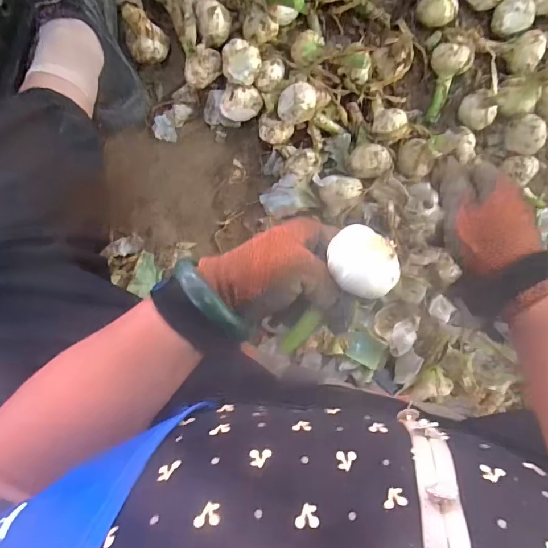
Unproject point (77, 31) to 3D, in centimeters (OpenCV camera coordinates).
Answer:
(-23.0, -28.5, 47.9)

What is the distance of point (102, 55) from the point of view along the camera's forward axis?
0.493m

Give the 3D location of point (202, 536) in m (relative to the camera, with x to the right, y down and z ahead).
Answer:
(-0.024, 0.089, 0.136)

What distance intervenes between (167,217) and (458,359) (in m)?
0.444

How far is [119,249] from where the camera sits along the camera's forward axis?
1.888ft

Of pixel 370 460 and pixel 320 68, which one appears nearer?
pixel 370 460

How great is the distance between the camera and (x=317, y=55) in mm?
519

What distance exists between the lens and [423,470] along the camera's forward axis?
166mm

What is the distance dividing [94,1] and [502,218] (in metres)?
0.528

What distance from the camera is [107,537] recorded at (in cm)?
14.0

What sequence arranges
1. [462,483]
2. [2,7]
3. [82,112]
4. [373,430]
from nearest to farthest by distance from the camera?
[462,483] < [373,430] < [82,112] < [2,7]

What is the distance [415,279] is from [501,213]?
227 mm

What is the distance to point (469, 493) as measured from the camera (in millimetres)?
156

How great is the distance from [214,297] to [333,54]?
0.396 metres

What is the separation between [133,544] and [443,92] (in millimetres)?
596

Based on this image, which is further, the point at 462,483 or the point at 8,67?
the point at 8,67

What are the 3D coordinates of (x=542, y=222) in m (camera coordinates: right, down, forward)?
(0.381, -0.074, 0.580)

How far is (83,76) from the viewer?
1.567 ft

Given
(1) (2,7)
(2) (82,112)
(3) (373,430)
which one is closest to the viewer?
(3) (373,430)

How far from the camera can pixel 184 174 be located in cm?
58.1

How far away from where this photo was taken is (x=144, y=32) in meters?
0.521

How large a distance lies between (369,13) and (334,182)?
0.223 metres

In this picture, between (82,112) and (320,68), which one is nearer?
(82,112)
